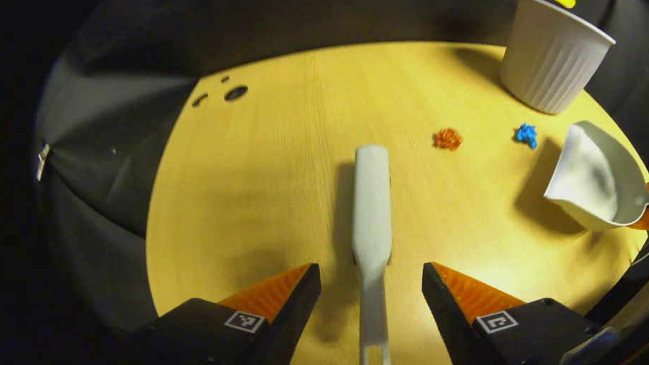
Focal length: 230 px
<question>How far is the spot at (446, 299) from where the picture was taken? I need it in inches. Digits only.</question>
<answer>3.5</answer>
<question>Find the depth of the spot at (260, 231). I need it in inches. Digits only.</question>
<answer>10.1</answer>
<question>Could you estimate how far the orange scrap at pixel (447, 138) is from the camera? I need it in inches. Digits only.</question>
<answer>10.4</answer>
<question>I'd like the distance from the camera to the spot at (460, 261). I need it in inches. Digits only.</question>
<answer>7.7</answer>
